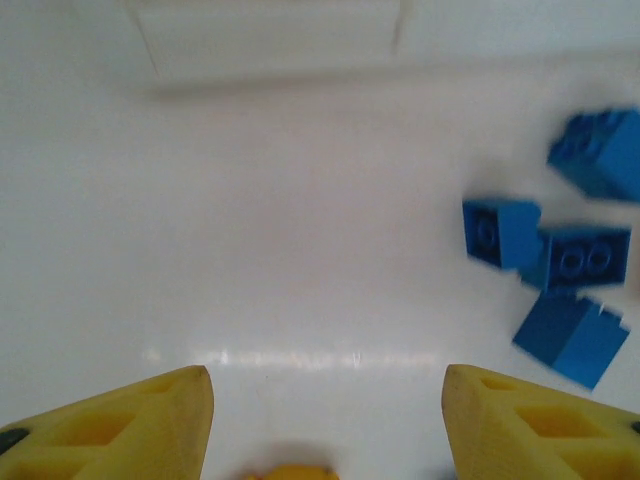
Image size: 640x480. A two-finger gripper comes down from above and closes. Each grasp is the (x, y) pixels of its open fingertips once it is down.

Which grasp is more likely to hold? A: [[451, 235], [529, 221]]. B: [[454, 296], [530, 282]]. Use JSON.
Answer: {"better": "A", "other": "misses"}

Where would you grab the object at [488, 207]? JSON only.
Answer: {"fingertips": [[451, 260], [528, 197]]}

